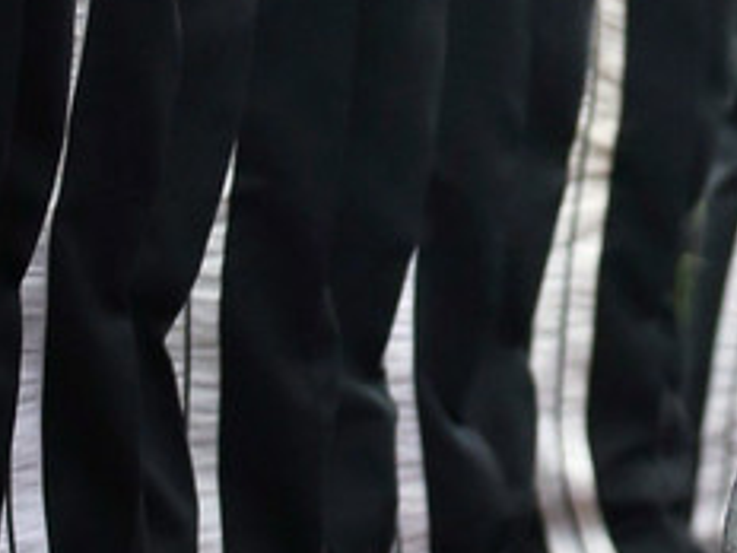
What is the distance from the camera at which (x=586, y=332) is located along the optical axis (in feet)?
29.5

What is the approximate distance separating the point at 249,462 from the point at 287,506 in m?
0.05

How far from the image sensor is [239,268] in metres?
7.41

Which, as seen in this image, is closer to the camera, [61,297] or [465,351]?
[61,297]

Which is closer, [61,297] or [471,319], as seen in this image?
[61,297]

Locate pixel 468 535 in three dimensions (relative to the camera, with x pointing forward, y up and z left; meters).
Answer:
(8.22, -0.27, -0.10)

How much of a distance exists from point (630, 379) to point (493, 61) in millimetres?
929

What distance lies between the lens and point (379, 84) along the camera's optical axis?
303 inches

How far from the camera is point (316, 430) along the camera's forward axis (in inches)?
294

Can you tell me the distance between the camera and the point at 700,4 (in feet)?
29.8

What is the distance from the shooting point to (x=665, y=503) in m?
9.16

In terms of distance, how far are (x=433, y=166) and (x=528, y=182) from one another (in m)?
0.25

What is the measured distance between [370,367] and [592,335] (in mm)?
1194

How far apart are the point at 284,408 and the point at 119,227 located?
0.69 meters

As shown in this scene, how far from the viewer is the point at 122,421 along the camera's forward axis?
678 cm

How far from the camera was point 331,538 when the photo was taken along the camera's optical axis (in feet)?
25.5

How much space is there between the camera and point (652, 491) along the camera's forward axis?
9.09m

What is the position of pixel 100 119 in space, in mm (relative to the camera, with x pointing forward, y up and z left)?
(6740, 133, 227)

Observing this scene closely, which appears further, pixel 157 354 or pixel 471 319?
pixel 471 319

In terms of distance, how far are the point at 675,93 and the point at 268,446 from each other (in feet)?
5.80

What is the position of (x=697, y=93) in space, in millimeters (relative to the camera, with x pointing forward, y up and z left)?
(9123, 210, -377)
